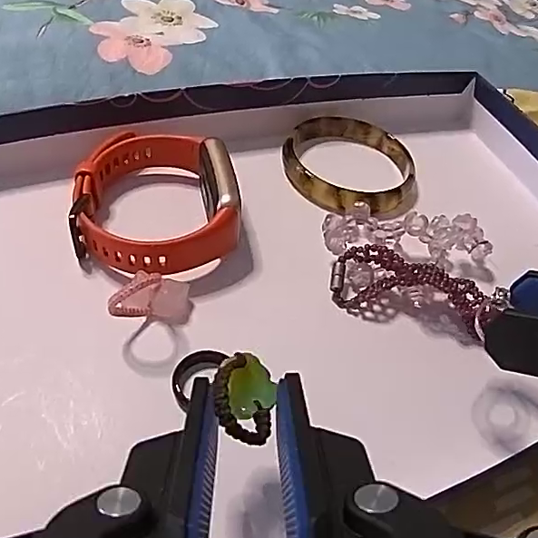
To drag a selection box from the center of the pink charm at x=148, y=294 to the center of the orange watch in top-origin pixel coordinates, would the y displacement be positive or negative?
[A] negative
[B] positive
[A] negative
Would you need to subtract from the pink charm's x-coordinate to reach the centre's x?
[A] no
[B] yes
[A] no
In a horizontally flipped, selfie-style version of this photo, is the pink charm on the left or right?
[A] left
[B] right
[B] right
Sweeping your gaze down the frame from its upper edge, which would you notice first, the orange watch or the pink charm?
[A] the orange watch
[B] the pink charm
[A] the orange watch
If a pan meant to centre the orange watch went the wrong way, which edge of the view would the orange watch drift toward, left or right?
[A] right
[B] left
[B] left
